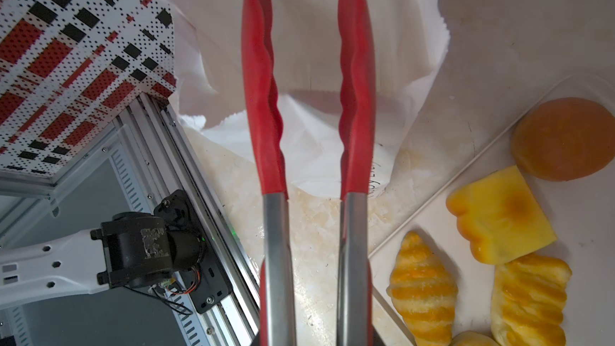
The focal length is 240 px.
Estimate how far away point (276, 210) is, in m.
0.073
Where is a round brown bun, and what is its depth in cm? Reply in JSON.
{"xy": [566, 140], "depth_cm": 26.8}
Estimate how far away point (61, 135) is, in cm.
46.0
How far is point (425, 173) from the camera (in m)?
0.342
